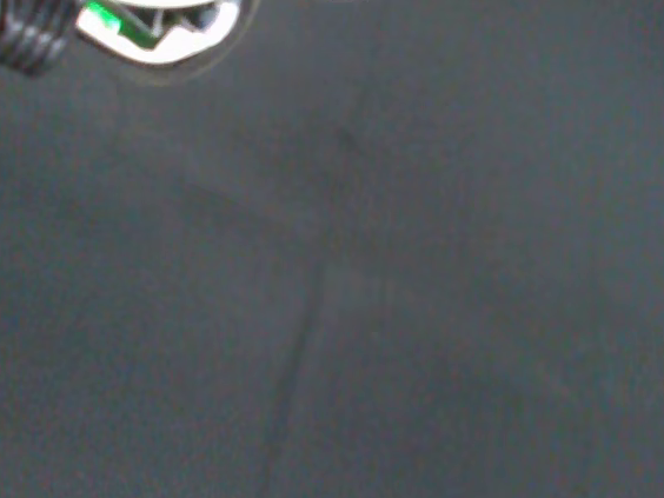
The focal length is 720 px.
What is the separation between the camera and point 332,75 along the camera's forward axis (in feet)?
1.322

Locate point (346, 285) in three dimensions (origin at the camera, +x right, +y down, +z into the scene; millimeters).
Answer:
(8, 19, 376)

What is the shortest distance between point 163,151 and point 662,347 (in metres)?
0.399

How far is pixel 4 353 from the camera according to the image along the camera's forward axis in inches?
10.76

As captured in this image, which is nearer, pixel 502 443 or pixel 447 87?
pixel 502 443

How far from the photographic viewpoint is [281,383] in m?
0.341

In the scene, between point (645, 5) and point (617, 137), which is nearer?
point (617, 137)

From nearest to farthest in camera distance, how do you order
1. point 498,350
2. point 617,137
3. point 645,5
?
point 498,350 → point 617,137 → point 645,5

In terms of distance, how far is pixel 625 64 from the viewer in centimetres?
59.6

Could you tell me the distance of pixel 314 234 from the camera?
1.218 ft

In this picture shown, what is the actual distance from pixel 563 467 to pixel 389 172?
0.689 feet

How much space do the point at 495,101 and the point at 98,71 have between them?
27.0cm

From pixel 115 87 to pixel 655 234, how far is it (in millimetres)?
429

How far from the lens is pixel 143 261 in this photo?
0.313m

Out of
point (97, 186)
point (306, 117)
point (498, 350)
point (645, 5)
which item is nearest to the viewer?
point (97, 186)

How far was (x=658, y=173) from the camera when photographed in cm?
58.9

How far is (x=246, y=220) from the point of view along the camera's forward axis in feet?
1.144

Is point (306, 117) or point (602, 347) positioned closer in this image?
point (306, 117)

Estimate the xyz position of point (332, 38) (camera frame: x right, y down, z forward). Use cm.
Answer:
(0.0, -12.0, 40.9)

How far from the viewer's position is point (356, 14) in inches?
16.69

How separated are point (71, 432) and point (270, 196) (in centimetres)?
14.4

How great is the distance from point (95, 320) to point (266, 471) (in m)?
0.103

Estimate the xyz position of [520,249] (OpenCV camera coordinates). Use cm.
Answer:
(12.2, 0.0, 46.7)
